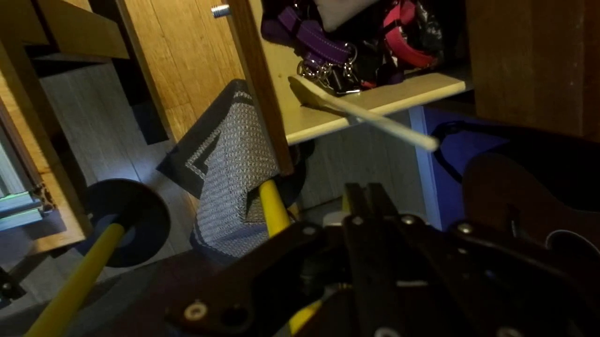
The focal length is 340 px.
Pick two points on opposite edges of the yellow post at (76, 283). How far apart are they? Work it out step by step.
True span ≈ 6.4 cm
Endpoints: (69, 278), (88, 292)
Span in the image = √((88 − 69)² + (292 − 278)²) = 24 px
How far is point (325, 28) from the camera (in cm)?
44.5
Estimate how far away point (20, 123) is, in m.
0.406
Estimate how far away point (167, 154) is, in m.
1.281
